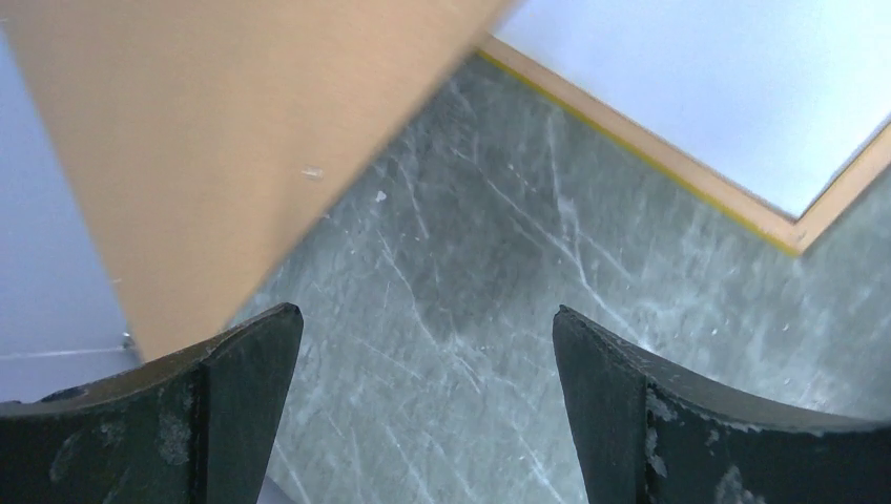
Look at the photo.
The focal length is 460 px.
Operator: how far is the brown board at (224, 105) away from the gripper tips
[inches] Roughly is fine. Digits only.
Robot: 4
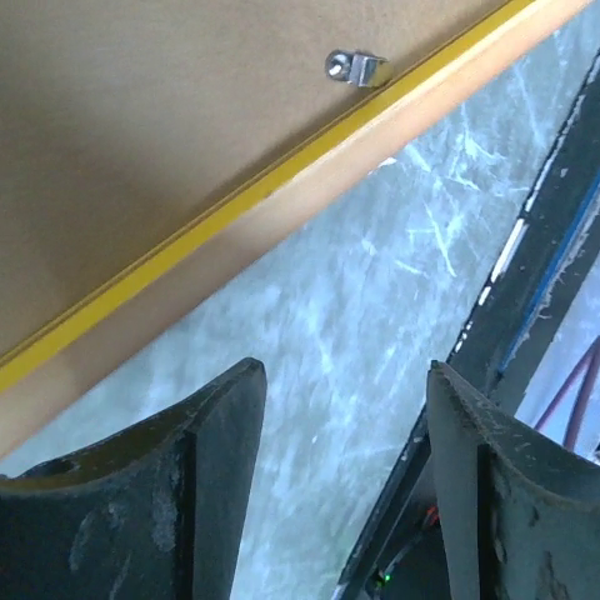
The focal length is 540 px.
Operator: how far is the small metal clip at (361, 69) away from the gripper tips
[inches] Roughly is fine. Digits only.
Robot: 3
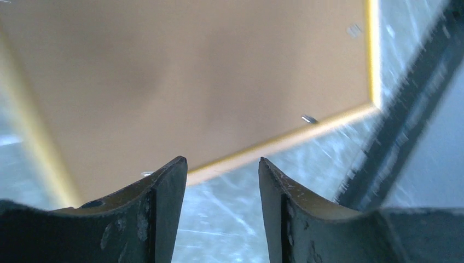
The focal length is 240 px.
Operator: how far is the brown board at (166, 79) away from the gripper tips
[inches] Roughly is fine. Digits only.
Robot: 6
